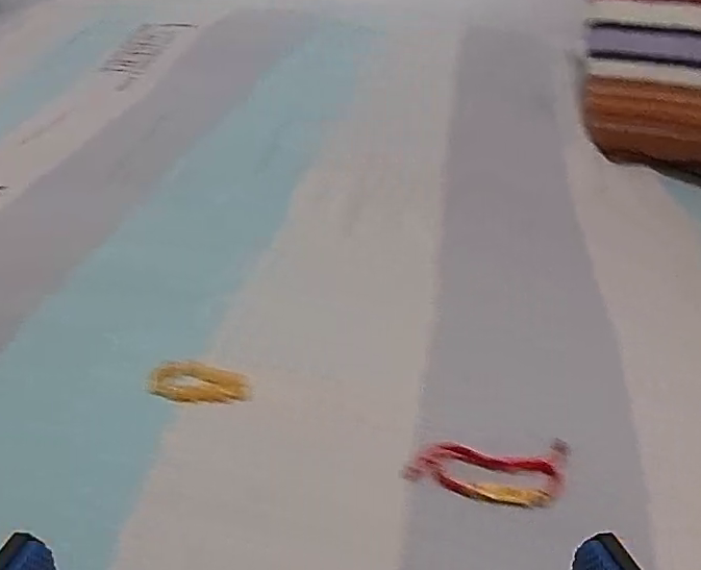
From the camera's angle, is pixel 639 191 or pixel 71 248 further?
pixel 639 191

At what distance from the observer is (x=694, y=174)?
0.794 m

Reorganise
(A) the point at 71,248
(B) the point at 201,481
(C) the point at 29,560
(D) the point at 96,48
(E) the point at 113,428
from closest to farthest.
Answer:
(C) the point at 29,560 < (B) the point at 201,481 < (E) the point at 113,428 < (A) the point at 71,248 < (D) the point at 96,48

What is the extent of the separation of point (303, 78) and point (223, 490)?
73.0 cm

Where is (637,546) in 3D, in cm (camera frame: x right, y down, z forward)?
(16.7, 14.4, 31.8)

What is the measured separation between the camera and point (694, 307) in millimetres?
528

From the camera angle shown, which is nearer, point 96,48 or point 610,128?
point 610,128

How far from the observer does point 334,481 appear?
1.138 ft

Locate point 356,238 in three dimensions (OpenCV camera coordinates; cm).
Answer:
(0.6, -4.2, 57.8)

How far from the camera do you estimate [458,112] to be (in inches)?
33.70

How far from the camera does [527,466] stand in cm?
35.8

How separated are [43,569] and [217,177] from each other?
23.81 inches

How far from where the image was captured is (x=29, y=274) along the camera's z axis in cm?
50.1

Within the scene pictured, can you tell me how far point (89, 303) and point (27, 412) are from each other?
0.392 feet

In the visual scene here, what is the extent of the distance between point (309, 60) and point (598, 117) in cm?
45.3

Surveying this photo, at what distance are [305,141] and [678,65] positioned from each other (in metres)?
0.490

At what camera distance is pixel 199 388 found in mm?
398

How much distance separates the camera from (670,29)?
727 millimetres

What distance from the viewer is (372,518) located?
32.8 centimetres

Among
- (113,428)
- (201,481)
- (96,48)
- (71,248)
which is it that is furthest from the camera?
(96,48)

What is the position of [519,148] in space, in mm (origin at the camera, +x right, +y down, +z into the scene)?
(214, -176, 785)

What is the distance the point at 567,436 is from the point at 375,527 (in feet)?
0.472

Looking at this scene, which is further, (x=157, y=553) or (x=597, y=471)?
(x=597, y=471)
